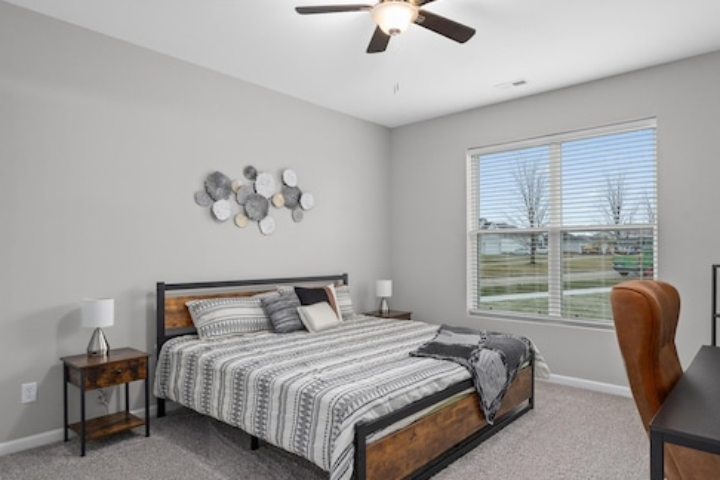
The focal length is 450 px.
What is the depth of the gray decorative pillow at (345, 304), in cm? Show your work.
Opposite edges: (341, 284), (348, 320)
True size ~ 35.6 cm
Size in the image = sqrt((348 - 341)**2 + (320 - 284)**2) = 37 px
Depth = focal length * true size / size in the image = 450 * 35.6 / 37 = 433.0 cm
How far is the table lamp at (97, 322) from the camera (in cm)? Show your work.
Opposite edges: (97, 299), (97, 355)
True size ~ 36.8 cm
Size in the image = 355 - 299 = 56 px
Depth = focal length * true size / size in the image = 450 * 36.8 / 56 = 295.7 cm
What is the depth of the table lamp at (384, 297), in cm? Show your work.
Opposite edges: (384, 279), (384, 316)
True size ~ 41.1 cm
Size in the image = 316 - 279 = 37 px
Depth = focal length * true size / size in the image = 450 * 41.1 / 37 = 499.9 cm
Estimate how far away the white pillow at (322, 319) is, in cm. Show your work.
Opposite edges: (301, 321), (336, 312)
True size ~ 30.2 cm
Size in the image = sqrt((336 - 301)**2 + (321 - 312)**2) = 36 px
Depth = focal length * true size / size in the image = 450 * 30.2 / 36 = 377.5 cm
